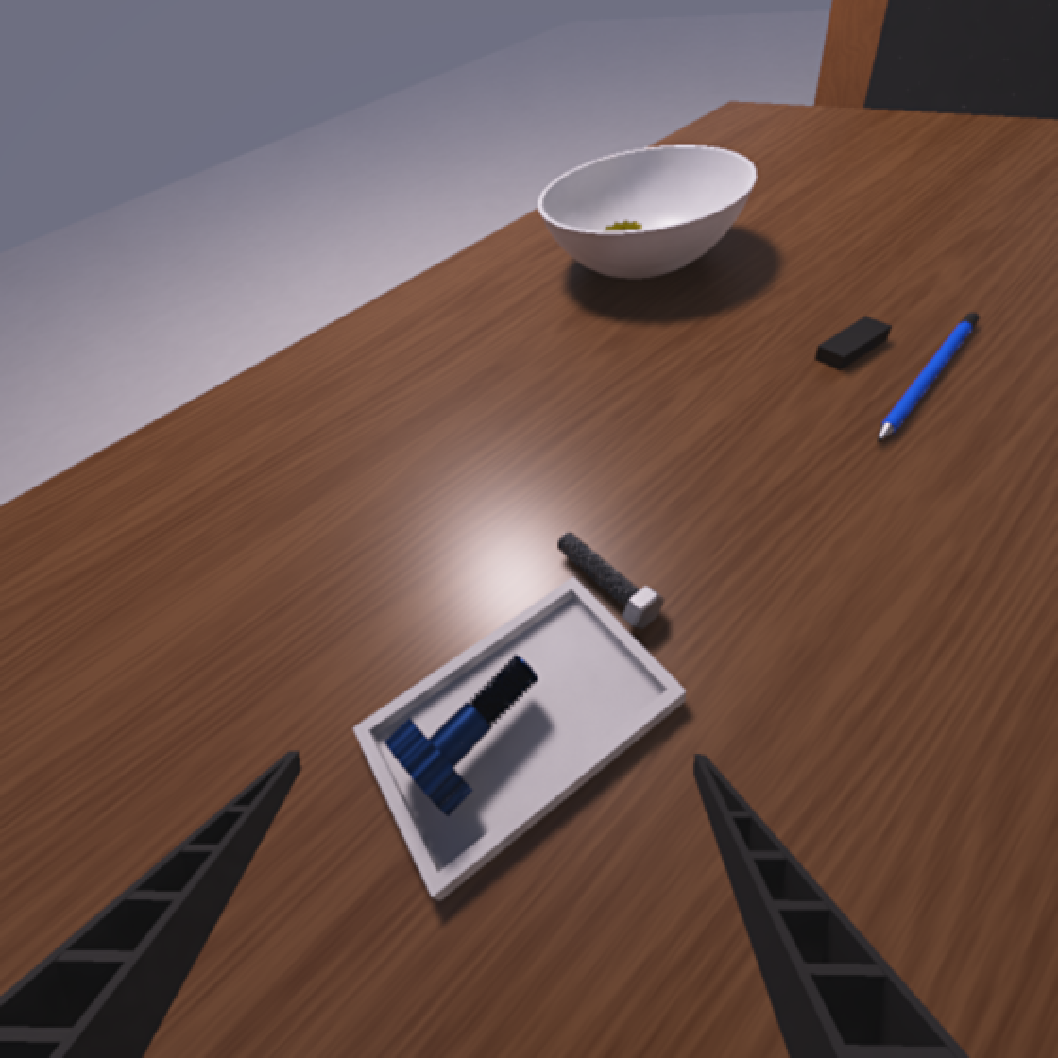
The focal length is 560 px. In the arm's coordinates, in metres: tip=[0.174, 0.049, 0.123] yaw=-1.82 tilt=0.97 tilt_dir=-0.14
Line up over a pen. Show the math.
Pen: at (926, 376)
Where the gripper would land if it went straight down: (555, 852)
Gap right in the picture ≈ 0.232 m
Gap up in the picture ≈ 0.248 m
Picture right, in the arm's axes = (cos(yaw), sin(yaw)) = (cos(-1.82), sin(-1.82)) = (-0.247, -0.969)
Picture up, in the arm's axes = (-sin(yaw), cos(yaw)) = (0.969, -0.247)
Move = gap right * picture right + gap up * picture up = 0.232 * (-0.247, -0.969) + 0.248 * (0.969, -0.247) = (0.183, -0.286) m
Goal = tip + move = (0.174, 0.049) + (0.183, -0.286) = (0.357, -0.237) m
Length of the move = sqrt(0.183^2 + (-0.286)^2) = 0.340 m
Already lined up (within 0.02 m)? 0.340 >= 0.02, so no
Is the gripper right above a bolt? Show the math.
Bolt: at (458, 735)
Where the gripper would land if it went straight down: (555, 852)
Gap right in the picture ≈ -0.034 m
Gap up in the picture ≈ 0.036 m
Picture right, in the arm's axes = (cos(yaw), sin(yaw)) = (cos(-1.82), sin(-1.82)) = (-0.247, -0.969)
Picture up, in the arm's axes = (-sin(yaw), cos(yaw)) = (0.969, -0.247)
Move = gap right * picture right + gap up * picture up = -0.034 * (-0.247, -0.969) + 0.036 * (0.969, -0.247) = (0.043, 0.024) m
Goal = tip + move = (0.174, 0.049) + (0.043, 0.024) = (0.217, 0.073) m
Length of the move = sqrt(0.043^2 + 0.024^2) = 0.049 m
Lined up (within 0.02 m)? 0.049 >= 0.02, so no
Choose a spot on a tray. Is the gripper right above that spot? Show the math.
Tray: at (535, 739)
Where the gripper would land if it went straight down: (555, 852)
Gap right in the picture ≈ -0.008 m
Gap up in the picture ≈ 0.042 m
Picture right, in the arm's axes = (cos(yaw), sin(yaw)) = (cos(-1.82), sin(-1.82)) = (-0.247, -0.969)
Picture up, in the arm's axes = (-sin(yaw), cos(yaw)) = (0.969, -0.247)
Move = gap right * picture right + gap up * picture up = -0.008 * (-0.247, -0.969) + 0.042 * (0.969, -0.247) = (0.043, -0.003) m
Goal = tip + move = (0.174, 0.049) + (0.043, -0.003) = (0.217, 0.046) m
Length of the move = sqrt(0.043^2 + (-0.003)^2) = 0.043 m
Lined up (within 0.02 m)? 0.043 >= 0.02, so no
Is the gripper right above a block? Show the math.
Block: at (853, 342)
Where the gripper would land if it went straight down: (555, 852)
Gap right in the picture ≈ 0.203 m
Gap up in the picture ≈ 0.289 m
Picture right, in the arm's axes = (cos(yaw), sin(yaw)) = (cos(-1.82), sin(-1.82)) = (-0.247, -0.969)
Picture up, in the arm's axes = (-sin(yaw), cos(yaw)) = (0.969, -0.247)
Move = gap right * picture right + gap up * picture up = 0.203 * (-0.247, -0.969) + 0.289 * (0.969, -0.247) = (0.230, -0.268) m
Goal = tip + move = (0.174, 0.049) + (0.230, -0.268) = (0.404, -0.219) m
Length of the move = sqrt(0.230^2 + (-0.268)^2) = 0.353 m
Lined up (within 0.02 m)? 0.353 >= 0.02, so no
